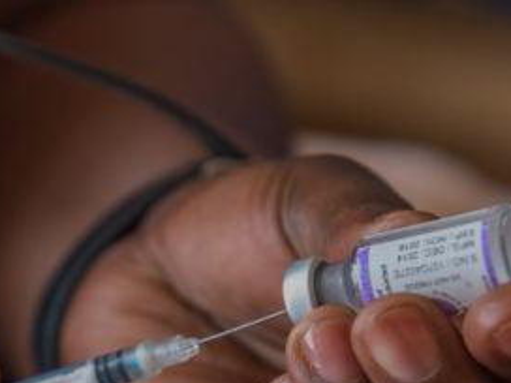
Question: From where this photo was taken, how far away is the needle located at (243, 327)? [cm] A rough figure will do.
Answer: 39 centimeters

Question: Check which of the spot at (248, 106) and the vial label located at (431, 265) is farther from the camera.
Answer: the spot at (248, 106)

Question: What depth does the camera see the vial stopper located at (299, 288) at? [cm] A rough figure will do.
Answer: 37 centimeters

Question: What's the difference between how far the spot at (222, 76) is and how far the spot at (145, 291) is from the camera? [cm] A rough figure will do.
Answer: 9 centimeters

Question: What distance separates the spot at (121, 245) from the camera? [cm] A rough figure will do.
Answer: 48 centimeters

